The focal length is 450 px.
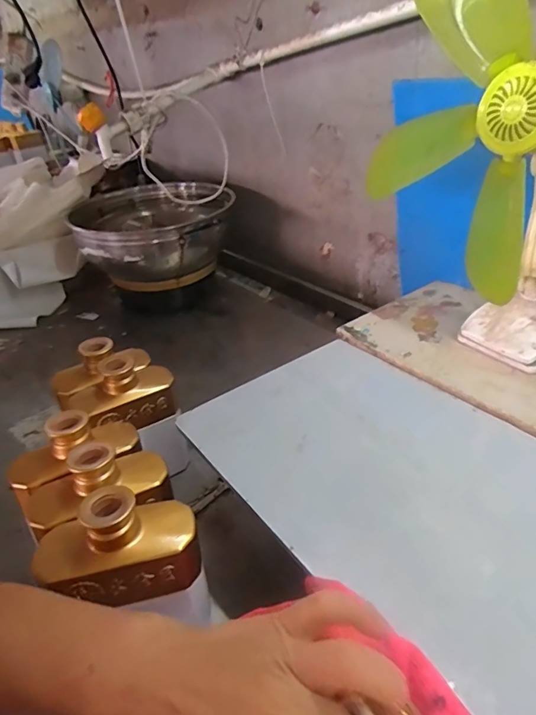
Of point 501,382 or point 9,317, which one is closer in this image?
point 501,382

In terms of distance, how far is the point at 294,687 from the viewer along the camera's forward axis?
191 mm

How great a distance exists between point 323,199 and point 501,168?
0.403 metres

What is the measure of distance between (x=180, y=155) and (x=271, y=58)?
1.125 ft

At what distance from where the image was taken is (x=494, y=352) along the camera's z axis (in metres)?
0.489

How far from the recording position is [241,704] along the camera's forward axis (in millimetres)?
189

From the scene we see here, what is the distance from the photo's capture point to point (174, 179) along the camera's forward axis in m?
1.038

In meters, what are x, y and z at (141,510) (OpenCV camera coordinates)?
(-0.097, 0.117, 0.346)

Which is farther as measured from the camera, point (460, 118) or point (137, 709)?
point (460, 118)

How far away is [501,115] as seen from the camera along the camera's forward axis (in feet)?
1.229

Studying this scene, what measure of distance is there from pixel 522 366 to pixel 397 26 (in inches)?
17.09

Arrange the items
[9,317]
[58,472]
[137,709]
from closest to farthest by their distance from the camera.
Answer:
[137,709]
[58,472]
[9,317]

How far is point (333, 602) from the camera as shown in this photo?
0.214 metres

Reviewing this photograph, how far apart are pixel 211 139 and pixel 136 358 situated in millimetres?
636

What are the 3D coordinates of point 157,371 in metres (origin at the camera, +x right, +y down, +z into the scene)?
(-0.128, 0.016, 0.523)

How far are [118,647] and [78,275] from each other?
798 mm

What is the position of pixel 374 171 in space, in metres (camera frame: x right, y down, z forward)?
(0.120, -0.209, 0.508)

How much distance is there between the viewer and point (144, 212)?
93.0cm

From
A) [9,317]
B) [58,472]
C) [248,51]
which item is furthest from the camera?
[9,317]

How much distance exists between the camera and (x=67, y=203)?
858 millimetres

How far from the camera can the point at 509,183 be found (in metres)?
0.394

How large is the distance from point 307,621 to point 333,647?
0.022 m
